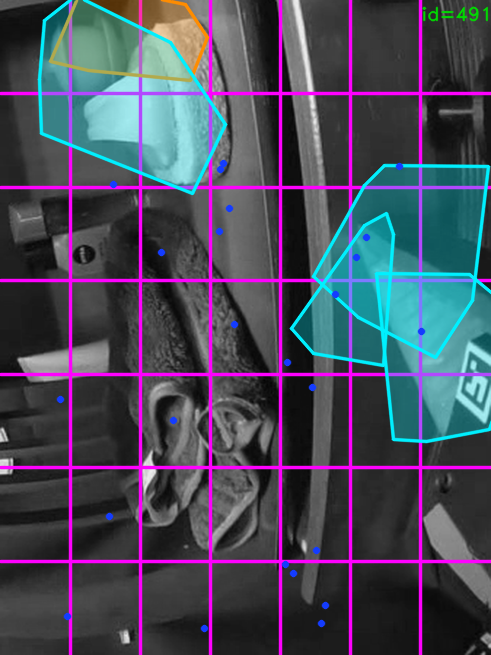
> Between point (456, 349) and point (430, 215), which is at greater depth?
point (430, 215)
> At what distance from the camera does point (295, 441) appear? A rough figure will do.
~23 cm
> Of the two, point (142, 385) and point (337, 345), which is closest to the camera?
point (337, 345)
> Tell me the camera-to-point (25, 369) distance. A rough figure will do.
~44 cm
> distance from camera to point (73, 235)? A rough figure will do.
~41 cm
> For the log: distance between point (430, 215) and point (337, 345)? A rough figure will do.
~6 cm
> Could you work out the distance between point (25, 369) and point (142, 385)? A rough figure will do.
~26 cm
